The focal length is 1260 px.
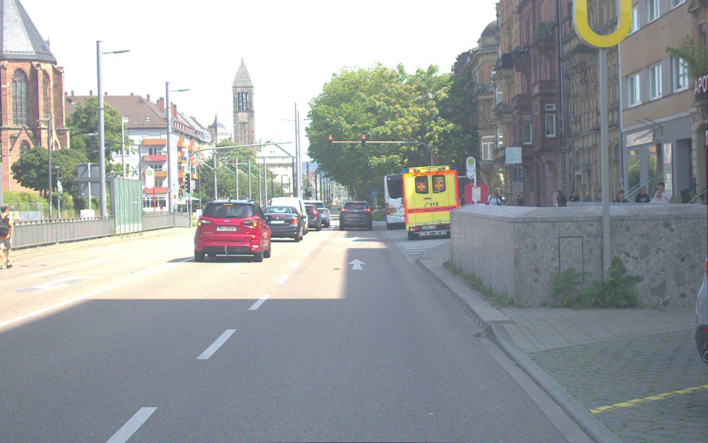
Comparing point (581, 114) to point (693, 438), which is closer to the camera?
point (693, 438)

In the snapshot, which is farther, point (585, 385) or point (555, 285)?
point (555, 285)

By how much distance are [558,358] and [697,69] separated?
4136 centimetres

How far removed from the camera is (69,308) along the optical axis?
18.5m

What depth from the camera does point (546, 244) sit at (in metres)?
16.9

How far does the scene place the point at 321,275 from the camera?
87.4ft

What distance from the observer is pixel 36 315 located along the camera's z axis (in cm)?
1739

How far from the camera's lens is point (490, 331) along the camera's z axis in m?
15.0

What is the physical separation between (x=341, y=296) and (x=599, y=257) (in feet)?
17.1

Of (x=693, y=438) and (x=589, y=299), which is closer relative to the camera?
(x=693, y=438)

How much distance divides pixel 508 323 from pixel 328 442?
6.97 metres

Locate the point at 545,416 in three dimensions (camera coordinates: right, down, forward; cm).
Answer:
(139, 142, 903)

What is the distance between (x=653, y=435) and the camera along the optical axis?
26.7 ft

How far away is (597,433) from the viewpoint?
826cm

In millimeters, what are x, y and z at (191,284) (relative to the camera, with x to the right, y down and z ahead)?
(-3010, 1258, 23755)

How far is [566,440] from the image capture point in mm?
8104

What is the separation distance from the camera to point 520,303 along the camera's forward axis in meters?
17.2

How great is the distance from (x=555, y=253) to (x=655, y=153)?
42.6 metres

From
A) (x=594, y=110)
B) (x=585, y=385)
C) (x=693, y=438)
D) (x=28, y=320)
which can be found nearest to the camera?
(x=693, y=438)

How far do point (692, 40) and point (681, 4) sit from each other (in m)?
8.55

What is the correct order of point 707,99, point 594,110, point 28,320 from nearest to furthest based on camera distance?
point 28,320 < point 707,99 < point 594,110

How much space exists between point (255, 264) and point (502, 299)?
44.8 ft

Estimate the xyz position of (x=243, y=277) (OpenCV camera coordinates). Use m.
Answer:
(-2.25, 1.23, 26.14)
